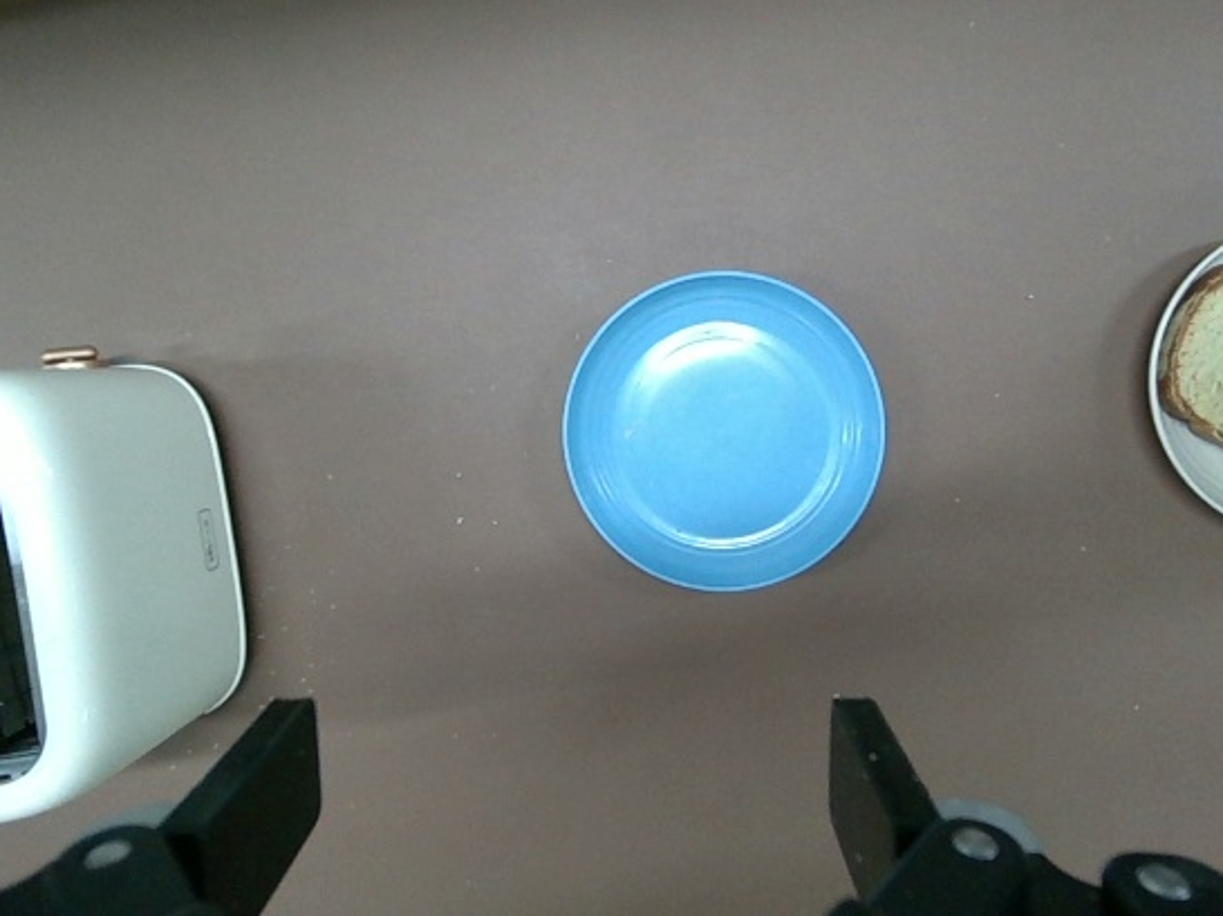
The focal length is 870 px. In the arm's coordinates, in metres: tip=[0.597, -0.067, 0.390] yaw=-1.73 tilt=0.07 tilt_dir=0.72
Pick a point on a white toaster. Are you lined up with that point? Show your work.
White toaster: pixel (66, 480)
Going straight down, the gripper lands at: (650, 457)
Error right in the image ~ -0.280 m
Error up in the image ~ 0.012 m (measured parallel to the ground, though from here the point appears below the landing spot)
Image right, in the arm's axes = (cos(yaw), sin(yaw)) = (cos(-1.73), sin(-1.73)) = (-0.159, -0.987)
Image up, in the arm's axes = (-sin(yaw), cos(yaw)) = (0.987, -0.159)
Move = error right * image right + error up * image up = -0.280 * (-0.159, -0.987) + 0.012 * (0.987, -0.159) = (0.056, 0.274) m
New position = tip + move = (0.597, -0.067) + (0.056, 0.274) = (0.653, 0.207) m
Length of the move = sqrt(0.056**2 + 0.274**2) = 0.280 m
Lined up (within 0.02 m)? 0.280 >= 0.02, so no
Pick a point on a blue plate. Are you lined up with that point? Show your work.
Blue plate: pixel (726, 402)
Going straight down, the gripper lands at: (650, 457)
Error right in the image ~ 0.050 m
Error up in the image ~ 0.034 m
Image right, in the arm's axes = (cos(yaw), sin(yaw)) = (cos(-1.73), sin(-1.73)) = (-0.159, -0.987)
Image up, in the arm's axes = (-sin(yaw), cos(yaw)) = (0.987, -0.159)
Move = error right * image right + error up * image up = 0.050 * (-0.159, -0.987) + 0.034 * (0.987, -0.159) = (0.026, -0.055) m
New position = tip + move = (0.597, -0.067) + (0.026, -0.055) = (0.623, -0.122) m
Length of the move = sqrt(0.026**2 + (-0.055)**2) = 0.061 m
Lined up (within 0.02 m)? 0.061 >= 0.02, so no
